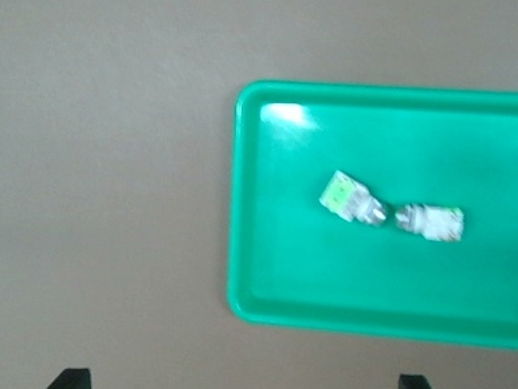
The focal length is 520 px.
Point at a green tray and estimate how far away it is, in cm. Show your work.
Location: (502, 156)
Edge pixels: (398, 336), (415, 89)
Size in pixels = √((415 - 398)² + (336 - 89)²) = 248 px
Real size ≈ 25.1 cm
Distance from the camera = focal length × real size / size in pixels = 520 × 25.1 / 248 = 52.6 cm
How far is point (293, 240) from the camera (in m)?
0.557
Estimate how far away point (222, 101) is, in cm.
54.3
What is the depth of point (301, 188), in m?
0.547
